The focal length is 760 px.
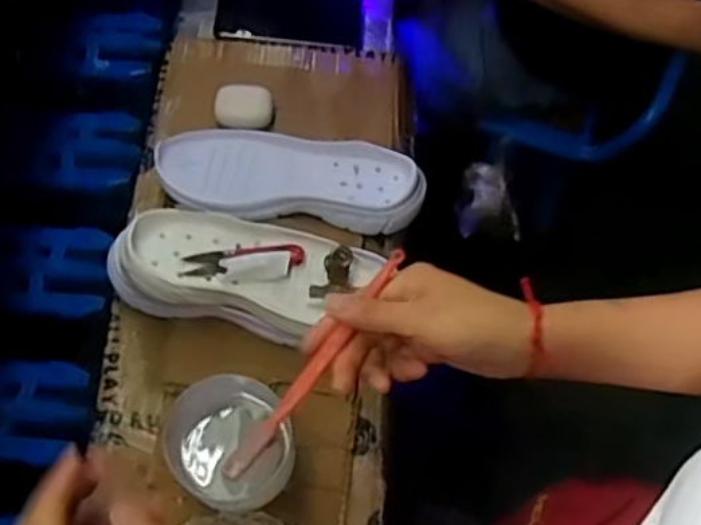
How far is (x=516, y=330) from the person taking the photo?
1.426 ft

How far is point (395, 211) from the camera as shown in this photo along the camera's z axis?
696 millimetres

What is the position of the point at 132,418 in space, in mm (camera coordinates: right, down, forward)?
(-187, 133, 644)

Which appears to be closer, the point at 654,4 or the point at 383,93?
the point at 654,4

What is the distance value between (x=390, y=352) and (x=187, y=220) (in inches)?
9.93

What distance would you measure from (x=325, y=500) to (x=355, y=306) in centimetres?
23.2

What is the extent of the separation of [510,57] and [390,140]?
0.35m

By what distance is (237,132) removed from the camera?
740mm

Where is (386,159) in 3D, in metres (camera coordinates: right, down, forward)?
(0.034, -0.099, 0.727)

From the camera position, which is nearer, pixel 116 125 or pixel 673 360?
pixel 673 360

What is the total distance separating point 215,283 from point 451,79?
510 millimetres

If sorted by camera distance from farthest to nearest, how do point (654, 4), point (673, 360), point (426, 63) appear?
point (426, 63)
point (654, 4)
point (673, 360)

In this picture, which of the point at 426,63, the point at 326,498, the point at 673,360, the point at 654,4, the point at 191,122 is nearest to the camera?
the point at 673,360

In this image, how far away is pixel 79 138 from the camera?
80.5 cm

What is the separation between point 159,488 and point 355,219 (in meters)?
0.29

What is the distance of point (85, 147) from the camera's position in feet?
2.62

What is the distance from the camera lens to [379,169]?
731 mm

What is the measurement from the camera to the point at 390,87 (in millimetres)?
805

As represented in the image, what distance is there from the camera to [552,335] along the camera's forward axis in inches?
17.01

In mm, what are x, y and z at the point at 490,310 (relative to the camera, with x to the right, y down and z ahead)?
(81, 28, 439)

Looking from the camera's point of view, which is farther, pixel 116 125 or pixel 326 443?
pixel 116 125

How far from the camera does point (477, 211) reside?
43.65 inches

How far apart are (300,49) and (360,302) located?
44.7cm
